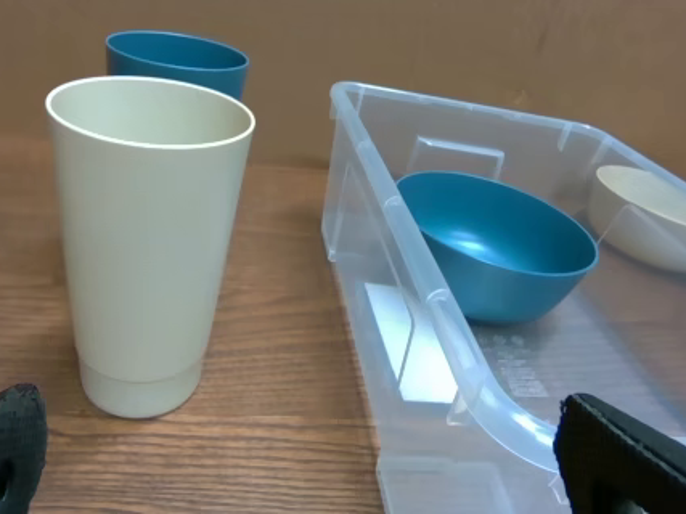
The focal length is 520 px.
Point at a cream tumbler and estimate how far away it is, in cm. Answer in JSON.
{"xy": [119, 153], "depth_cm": 19.7}
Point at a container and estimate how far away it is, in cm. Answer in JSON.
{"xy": [683, 344], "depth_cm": 37.8}
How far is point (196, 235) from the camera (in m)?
0.229
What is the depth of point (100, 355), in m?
0.260
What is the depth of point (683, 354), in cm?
37.7
